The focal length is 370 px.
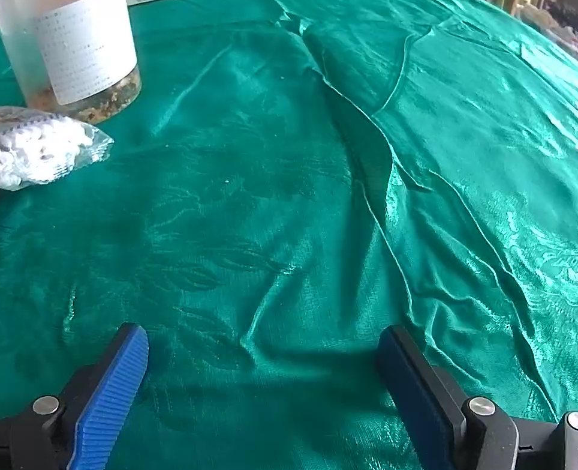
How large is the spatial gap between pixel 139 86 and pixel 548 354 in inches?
10.76

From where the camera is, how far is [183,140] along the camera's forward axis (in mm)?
186

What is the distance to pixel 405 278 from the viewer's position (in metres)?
0.139

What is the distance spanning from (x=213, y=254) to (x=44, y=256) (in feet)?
0.252

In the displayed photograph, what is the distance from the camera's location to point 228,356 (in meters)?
0.116

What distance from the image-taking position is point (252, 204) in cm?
15.9

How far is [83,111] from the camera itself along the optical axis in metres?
0.187

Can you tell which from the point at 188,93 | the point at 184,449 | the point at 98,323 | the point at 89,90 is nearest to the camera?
the point at 184,449

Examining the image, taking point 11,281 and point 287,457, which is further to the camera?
point 11,281

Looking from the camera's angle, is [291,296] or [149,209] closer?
[291,296]

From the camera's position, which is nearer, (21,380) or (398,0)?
(21,380)

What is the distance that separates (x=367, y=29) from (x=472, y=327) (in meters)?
0.298

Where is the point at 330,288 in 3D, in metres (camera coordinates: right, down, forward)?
(0.015, 0.019, 0.135)

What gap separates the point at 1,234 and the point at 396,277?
18.1 cm

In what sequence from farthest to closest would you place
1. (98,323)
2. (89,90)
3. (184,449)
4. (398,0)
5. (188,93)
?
(398,0) → (188,93) → (89,90) → (98,323) → (184,449)

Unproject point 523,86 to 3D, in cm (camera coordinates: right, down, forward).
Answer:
(21.8, -13.4, 27.3)

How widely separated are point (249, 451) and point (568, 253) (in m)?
0.175

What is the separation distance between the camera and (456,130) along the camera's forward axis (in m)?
0.209

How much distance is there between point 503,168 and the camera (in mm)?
191

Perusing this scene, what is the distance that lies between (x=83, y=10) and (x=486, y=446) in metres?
0.236

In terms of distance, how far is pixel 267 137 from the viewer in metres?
0.191

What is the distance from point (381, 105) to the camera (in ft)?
0.713

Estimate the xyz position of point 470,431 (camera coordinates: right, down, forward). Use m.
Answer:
(0.041, 0.043, 0.067)
